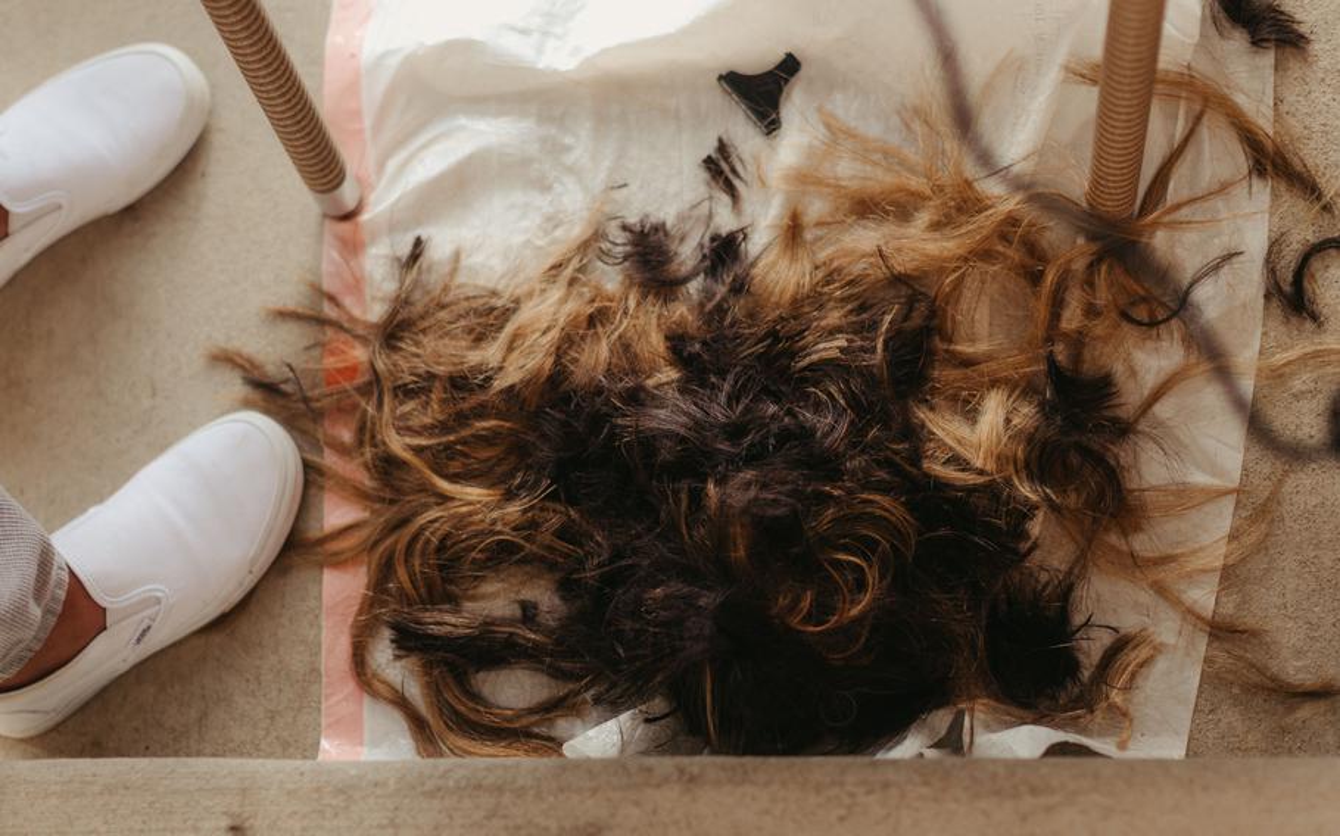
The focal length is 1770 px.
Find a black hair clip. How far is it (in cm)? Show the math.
Location: (762, 91)
Edges: (745, 112), (795, 58)
Size in the image = √((795 - 745)² + (112 - 58)²) = 74 px
Physical size ≈ 4.9 cm
Depth = focal length · physical size / size in the image = 1770 · 4.9 / 74 = 117.2 cm
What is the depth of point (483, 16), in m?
1.179
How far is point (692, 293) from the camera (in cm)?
113.4
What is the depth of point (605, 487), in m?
1.089
